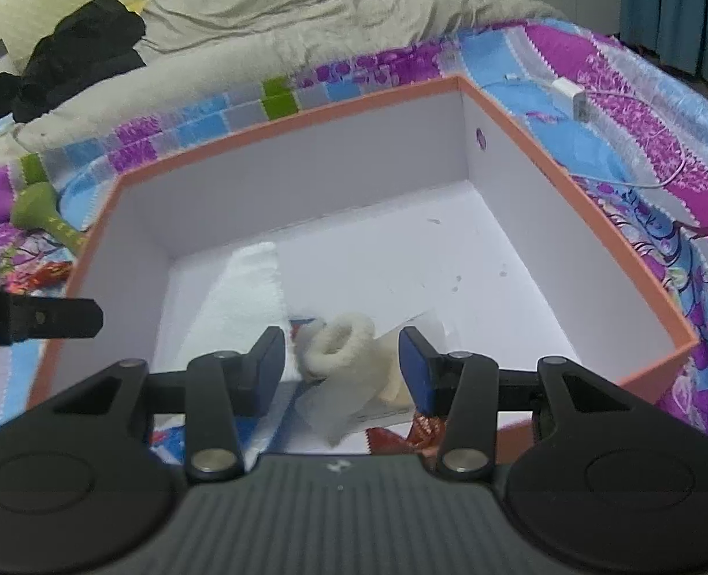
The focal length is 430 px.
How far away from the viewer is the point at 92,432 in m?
0.064

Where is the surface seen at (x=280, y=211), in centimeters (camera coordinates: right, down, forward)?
(-7.3, -7.5, 41.8)

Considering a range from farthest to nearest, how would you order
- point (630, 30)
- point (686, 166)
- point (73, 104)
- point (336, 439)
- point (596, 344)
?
1. point (630, 30)
2. point (73, 104)
3. point (686, 166)
4. point (336, 439)
5. point (596, 344)

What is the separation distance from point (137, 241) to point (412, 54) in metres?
0.505

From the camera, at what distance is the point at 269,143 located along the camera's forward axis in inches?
14.34

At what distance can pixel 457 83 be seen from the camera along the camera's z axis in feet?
1.131

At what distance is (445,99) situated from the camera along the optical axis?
35.5 cm

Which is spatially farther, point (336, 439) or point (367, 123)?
point (367, 123)

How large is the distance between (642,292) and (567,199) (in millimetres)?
79

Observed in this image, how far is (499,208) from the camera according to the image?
0.358m

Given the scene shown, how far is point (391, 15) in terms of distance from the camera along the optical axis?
2.167ft

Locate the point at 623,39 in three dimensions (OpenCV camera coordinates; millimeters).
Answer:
(1434, -1235, 1628)

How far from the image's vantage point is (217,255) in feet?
1.407

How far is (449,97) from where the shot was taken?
1.162ft

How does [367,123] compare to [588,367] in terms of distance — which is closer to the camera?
[588,367]

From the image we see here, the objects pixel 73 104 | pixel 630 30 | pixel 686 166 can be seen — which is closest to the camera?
pixel 686 166

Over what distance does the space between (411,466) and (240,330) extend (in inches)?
8.52

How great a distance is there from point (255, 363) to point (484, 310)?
0.242m

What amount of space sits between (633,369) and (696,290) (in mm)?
138

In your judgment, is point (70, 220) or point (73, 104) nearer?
point (70, 220)

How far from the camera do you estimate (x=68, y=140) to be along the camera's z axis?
594 millimetres

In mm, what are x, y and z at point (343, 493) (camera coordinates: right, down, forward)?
(-1, 30, 58)

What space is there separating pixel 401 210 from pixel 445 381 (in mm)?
322
